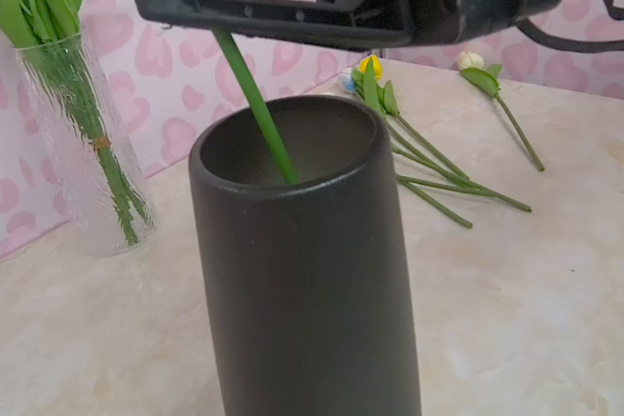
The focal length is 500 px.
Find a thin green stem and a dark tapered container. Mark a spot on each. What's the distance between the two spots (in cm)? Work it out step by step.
Thin green stem: pixel (498, 96), depth ~ 64.6 cm
Dark tapered container: pixel (300, 250), depth ~ 14.8 cm
Offset across the image ~ 30.5 cm
Depth offset = 64.6 - 14.8 = 49.8 cm
Distance = sqrt(offset across the image**2 + depth offset**2) = sqrt(30.5**2 + 49.8**2) = 58.4 cm
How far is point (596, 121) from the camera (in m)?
0.566
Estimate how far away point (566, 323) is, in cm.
34.9
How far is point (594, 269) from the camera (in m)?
0.386
